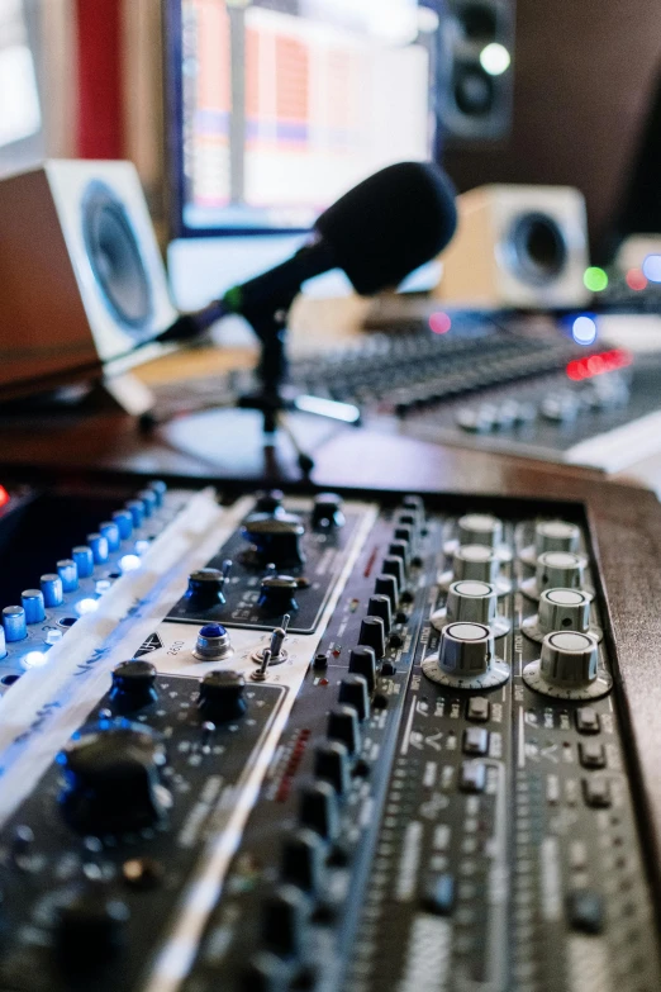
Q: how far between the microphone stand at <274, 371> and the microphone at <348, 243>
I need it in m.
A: Looks like 0.112 m.
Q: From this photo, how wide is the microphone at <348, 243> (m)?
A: My estimate is 0.051 m.
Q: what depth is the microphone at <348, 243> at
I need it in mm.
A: I'd estimate 787 mm.
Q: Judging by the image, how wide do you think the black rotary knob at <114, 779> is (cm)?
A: 4.1 cm
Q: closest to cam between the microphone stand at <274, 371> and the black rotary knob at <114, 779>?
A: Going with the black rotary knob.
